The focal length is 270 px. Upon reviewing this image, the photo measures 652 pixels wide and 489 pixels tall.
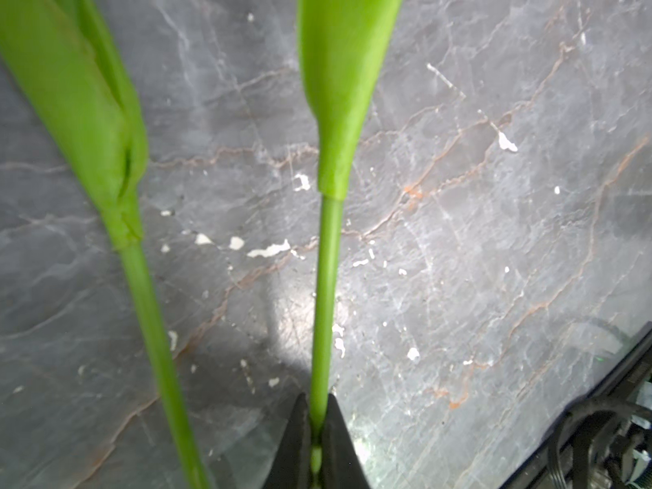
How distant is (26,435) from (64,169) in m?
0.059

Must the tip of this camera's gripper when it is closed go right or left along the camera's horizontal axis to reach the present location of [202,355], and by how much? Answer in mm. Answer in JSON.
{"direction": "left", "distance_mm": 33}

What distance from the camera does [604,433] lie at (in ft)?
0.686

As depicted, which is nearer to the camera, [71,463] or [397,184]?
[71,463]

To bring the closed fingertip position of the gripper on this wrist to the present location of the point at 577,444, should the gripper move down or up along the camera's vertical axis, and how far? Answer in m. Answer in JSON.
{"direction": "down", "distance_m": 0.086}

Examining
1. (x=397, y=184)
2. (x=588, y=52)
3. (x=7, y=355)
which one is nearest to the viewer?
(x=7, y=355)

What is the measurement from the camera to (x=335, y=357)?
0.332ft

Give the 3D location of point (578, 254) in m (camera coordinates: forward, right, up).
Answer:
(0.183, 0.163, -0.006)

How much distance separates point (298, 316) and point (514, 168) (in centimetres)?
12.8

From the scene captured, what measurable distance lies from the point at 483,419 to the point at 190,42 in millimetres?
201

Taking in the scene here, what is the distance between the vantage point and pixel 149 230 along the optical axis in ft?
0.228

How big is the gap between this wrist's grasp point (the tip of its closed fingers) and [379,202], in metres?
0.070

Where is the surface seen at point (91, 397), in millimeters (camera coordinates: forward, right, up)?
(67, -60, -36)

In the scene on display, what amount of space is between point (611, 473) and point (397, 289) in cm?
27.0

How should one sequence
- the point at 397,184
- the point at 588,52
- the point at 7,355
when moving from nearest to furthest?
the point at 7,355 < the point at 397,184 < the point at 588,52

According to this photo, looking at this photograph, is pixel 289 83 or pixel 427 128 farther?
pixel 427 128

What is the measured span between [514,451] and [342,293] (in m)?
0.169

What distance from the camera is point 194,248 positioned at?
75 millimetres

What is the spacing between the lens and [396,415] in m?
0.120

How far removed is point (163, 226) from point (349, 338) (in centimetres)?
7.2

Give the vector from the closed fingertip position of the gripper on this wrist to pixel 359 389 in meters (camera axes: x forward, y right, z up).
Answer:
(0.014, 0.016, -0.002)

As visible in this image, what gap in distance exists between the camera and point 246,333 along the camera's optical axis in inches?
3.32

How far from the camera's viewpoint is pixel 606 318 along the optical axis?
8.49 inches

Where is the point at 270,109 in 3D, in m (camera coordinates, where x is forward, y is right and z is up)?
(0.081, -0.016, 0.037)

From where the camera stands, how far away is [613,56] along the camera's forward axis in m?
0.175

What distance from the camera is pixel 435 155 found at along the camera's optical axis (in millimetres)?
114
